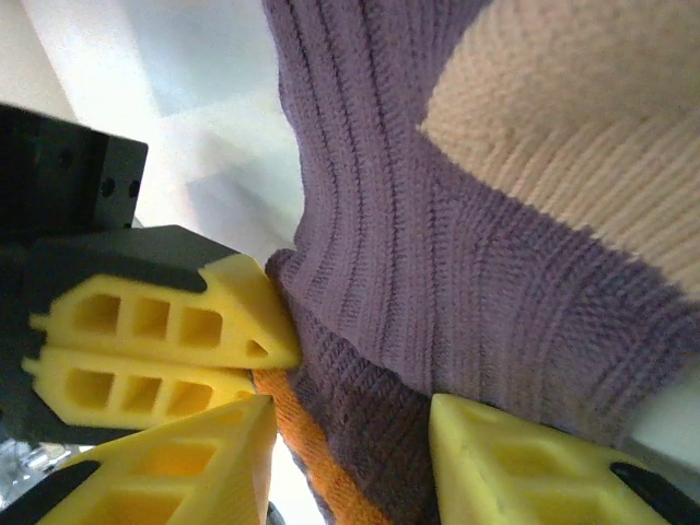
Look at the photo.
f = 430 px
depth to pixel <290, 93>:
9 centimetres
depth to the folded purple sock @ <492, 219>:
7 centimetres
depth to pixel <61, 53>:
43 centimetres
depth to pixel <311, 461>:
10 centimetres
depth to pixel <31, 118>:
11 centimetres
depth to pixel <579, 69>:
5 centimetres
